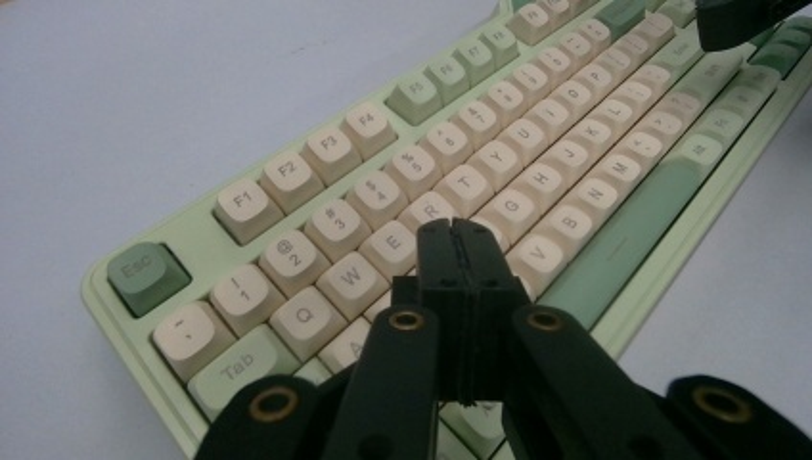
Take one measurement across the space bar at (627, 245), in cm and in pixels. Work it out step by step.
Physical size ≈ 1.7 cm
Endpoints: (604, 227), (643, 258)
Size in the image = sqrt((643 - 604)^2 + (258 - 227)^2) = 50 px
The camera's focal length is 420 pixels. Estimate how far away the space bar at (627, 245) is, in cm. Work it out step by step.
Depth = focal length * physical size / size in the image = 420 * 1.7 / 50 = 14.3 cm
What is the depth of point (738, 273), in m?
0.174
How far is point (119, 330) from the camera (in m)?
0.127
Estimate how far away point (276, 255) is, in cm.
13.4
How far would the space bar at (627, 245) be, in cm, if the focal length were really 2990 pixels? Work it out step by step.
Depth = focal length * physical size / size in the image = 2990 * 1.7 / 50 = 101.7 cm
